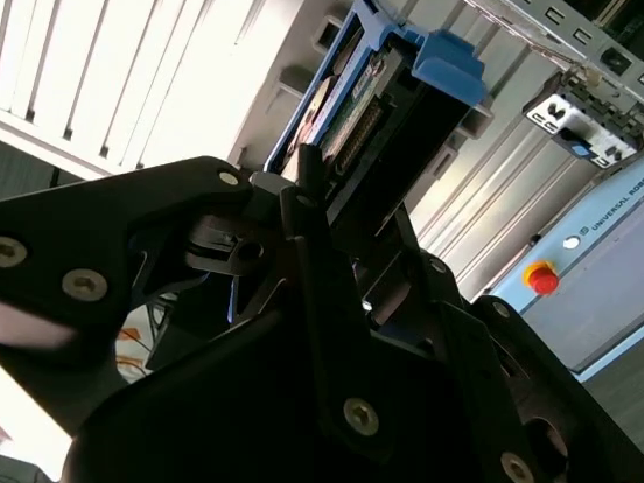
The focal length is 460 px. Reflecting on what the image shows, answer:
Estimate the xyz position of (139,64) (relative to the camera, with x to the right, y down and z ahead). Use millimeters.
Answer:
(-178, -172, 438)

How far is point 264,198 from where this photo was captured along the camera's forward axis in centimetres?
11.5

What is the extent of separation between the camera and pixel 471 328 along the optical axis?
9.9 centimetres

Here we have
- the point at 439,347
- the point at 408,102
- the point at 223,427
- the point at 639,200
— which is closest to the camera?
the point at 223,427

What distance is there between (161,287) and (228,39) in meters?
0.39

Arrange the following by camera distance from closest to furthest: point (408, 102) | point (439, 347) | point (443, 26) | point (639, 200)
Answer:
point (439, 347), point (408, 102), point (443, 26), point (639, 200)

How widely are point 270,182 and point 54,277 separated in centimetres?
6.8

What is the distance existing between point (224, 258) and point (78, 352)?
48 millimetres

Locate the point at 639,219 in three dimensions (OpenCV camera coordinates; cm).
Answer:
(34.2, -2.3, 49.8)

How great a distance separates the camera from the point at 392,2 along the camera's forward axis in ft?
1.34

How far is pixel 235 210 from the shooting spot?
0.11m

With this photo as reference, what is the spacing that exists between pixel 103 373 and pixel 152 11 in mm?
431

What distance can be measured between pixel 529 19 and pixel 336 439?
0.29 m

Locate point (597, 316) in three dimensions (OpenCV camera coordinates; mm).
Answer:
(342, 93, 578)

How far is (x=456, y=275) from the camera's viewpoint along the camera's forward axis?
580 mm

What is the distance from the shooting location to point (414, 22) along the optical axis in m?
0.42

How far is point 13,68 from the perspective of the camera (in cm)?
43.8

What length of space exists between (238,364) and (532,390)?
70mm

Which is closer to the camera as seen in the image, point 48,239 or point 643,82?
point 48,239

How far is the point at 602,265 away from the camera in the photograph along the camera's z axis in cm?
53.3

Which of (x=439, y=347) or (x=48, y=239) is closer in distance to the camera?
(x=48, y=239)

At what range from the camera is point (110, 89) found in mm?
452
